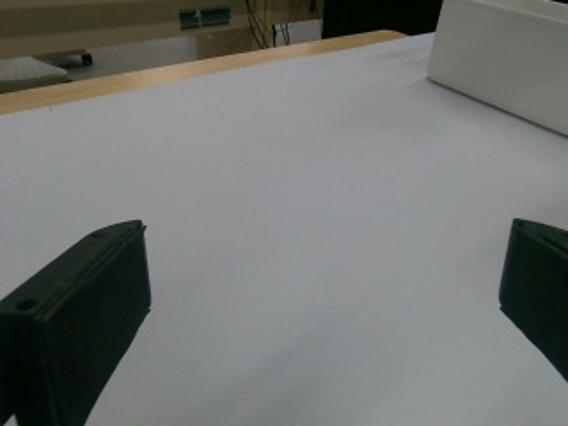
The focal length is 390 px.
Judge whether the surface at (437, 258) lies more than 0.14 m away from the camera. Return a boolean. True
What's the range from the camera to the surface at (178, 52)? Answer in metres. 2.177 m
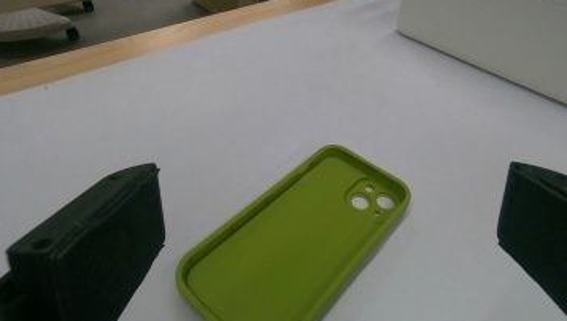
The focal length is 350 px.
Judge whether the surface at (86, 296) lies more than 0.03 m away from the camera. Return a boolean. True
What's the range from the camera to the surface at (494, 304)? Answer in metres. 0.193 m
